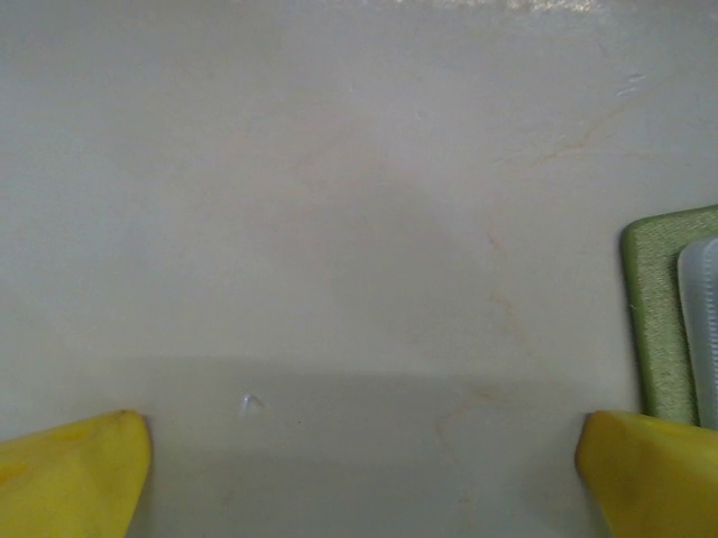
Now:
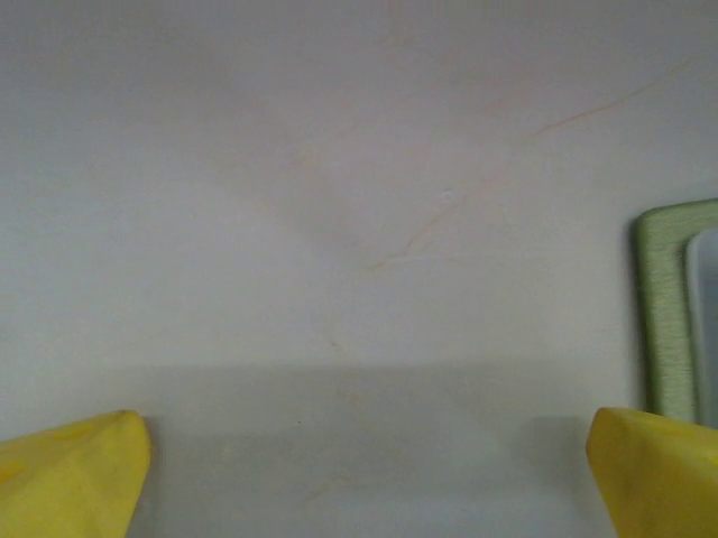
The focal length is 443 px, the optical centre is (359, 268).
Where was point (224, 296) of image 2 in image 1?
[381, 176]
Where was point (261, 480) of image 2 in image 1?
[399, 389]
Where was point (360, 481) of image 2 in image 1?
[509, 402]
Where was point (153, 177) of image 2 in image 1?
[318, 40]
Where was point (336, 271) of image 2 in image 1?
[506, 158]
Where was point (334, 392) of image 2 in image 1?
[491, 296]
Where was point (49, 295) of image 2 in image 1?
[195, 161]
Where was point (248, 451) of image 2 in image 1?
[388, 354]
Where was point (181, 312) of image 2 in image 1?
[332, 190]
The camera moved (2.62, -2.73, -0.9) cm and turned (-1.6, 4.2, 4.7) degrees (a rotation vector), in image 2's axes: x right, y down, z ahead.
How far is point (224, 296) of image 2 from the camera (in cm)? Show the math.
Same point in image 1: (381, 176)
Lens distortion: small
Without the rotation = (381, 176) rotated by (1.6, -4.2, -4.7) degrees = (340, 163)
Shift in y = 163 - 296 = -133 px
Pixels from centre = 163 - 268 = -105 px
Depth = (focal length * move down - pixels from centre * move ahead) / shift = (443 * (-2.73) - (-105) * (-0.9)) / (-133) = (-1209.39 - 94.5) / (-133) = -1303.89 / (-133) = 9.8 cm
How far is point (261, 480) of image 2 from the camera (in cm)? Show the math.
Same point in image 1: (399, 389)
Lens distortion: small
Without the rotation = (399, 389) rotated by (1.6, -4.2, -4.7) degrees = (375, 373)
Shift in x = 375 - 261 = 114 px
Pixels from centre = 375 - 359 = 16 px
Depth = (focal length * move right - pixels from centre * move ahead) / shift = (443 * 2.62 - 16 * (-0.9)) / 114 = (1160.66 - (-14.4)) / 114 = 1175.06 / 114 = 10.3 cm
